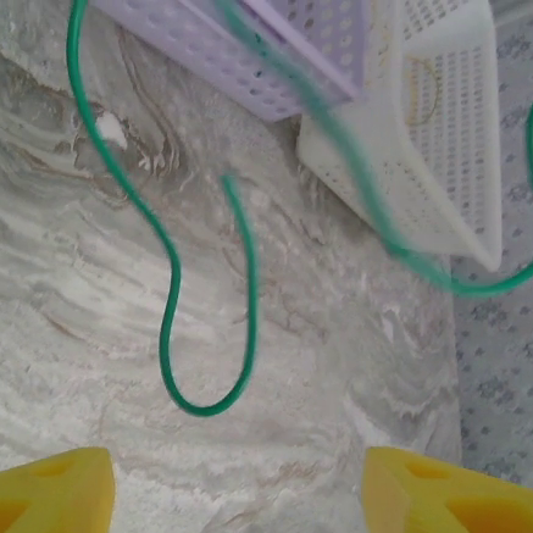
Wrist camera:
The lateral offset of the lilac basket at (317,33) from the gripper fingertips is 61 mm to the right.
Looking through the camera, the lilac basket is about 358 mm away.
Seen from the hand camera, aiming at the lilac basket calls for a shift up.
